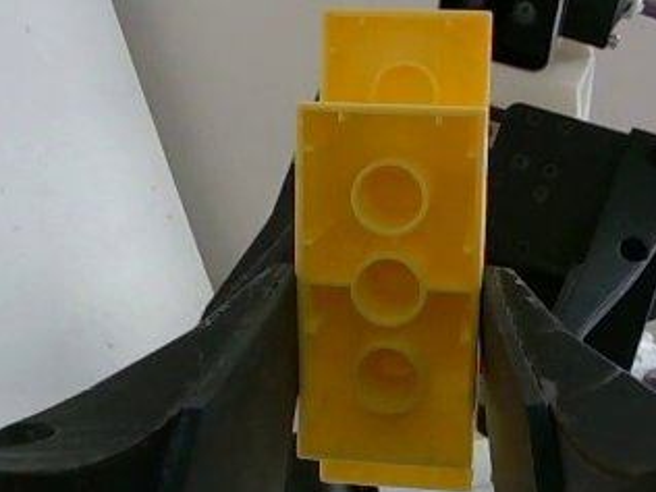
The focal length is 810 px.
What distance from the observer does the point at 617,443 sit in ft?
0.222

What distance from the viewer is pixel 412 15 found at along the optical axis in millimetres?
143

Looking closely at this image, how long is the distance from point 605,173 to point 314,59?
0.570 meters

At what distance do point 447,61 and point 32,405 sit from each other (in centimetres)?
39.4

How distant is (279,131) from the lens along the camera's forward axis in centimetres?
79.5

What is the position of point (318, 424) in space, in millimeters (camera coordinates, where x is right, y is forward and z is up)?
(-1, 143, -31)

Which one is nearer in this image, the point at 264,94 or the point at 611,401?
the point at 611,401

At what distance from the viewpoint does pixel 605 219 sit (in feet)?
0.724

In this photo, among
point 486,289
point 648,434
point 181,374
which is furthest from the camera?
point 486,289

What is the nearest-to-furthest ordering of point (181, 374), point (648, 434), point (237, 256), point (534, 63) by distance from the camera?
1. point (648, 434)
2. point (181, 374)
3. point (534, 63)
4. point (237, 256)

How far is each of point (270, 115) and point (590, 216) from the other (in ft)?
1.923

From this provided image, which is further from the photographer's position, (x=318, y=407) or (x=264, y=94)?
(x=264, y=94)

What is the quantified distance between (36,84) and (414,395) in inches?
19.87

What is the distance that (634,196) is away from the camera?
0.732 ft

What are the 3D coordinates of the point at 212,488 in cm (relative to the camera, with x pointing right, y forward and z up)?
(-1.1, 8.7, -2.5)

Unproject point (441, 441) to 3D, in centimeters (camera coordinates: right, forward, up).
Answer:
(2.0, 14.0, -3.3)

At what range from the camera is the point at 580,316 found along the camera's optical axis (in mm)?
200

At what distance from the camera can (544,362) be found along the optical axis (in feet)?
0.310

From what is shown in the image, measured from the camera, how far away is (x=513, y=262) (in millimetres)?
238

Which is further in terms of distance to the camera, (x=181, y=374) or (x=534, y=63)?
(x=534, y=63)

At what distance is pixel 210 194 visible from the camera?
0.815 metres

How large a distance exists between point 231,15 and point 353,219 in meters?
0.685
